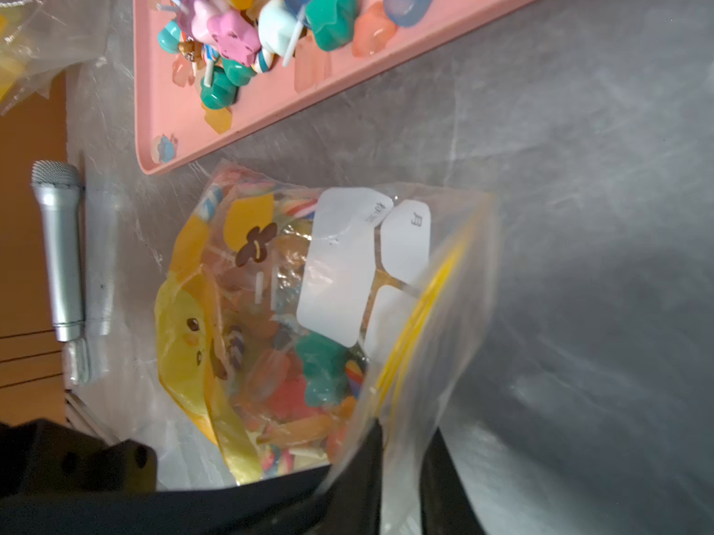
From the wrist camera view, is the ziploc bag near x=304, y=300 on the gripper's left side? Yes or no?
Yes
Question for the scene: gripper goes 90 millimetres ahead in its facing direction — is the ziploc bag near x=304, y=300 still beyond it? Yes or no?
No
